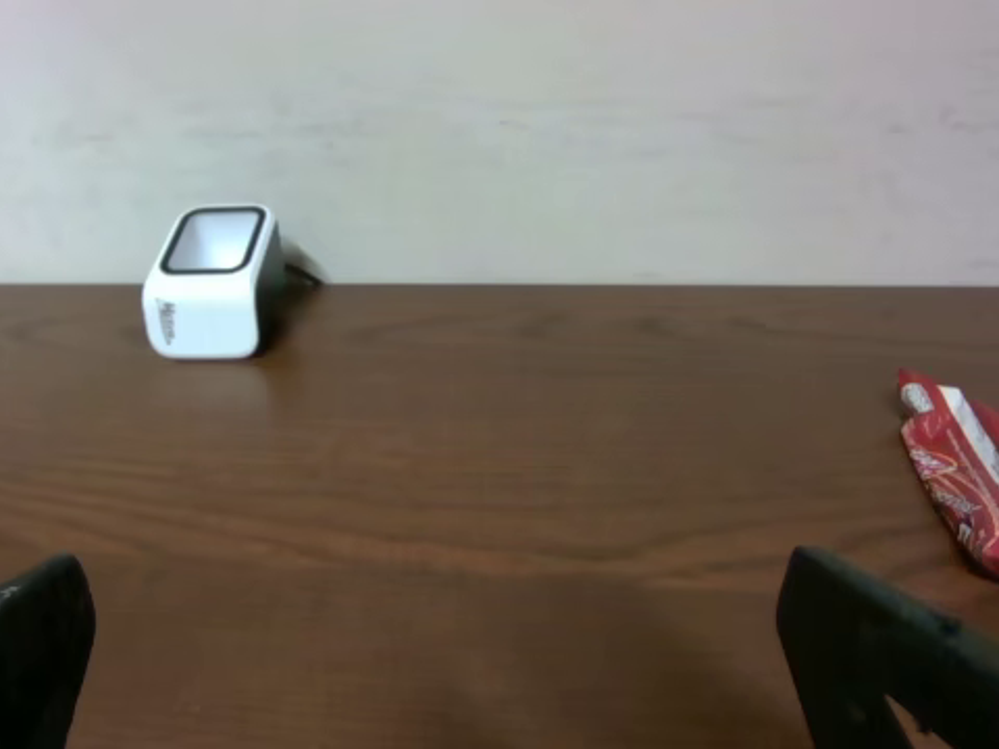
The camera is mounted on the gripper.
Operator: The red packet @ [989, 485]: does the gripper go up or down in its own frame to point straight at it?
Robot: Down
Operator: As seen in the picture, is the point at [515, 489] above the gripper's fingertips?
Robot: Yes
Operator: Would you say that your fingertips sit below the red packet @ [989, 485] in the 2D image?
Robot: Yes
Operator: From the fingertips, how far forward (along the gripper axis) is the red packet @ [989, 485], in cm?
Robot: 20.7 centimeters
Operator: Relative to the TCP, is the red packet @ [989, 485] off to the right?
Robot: Yes
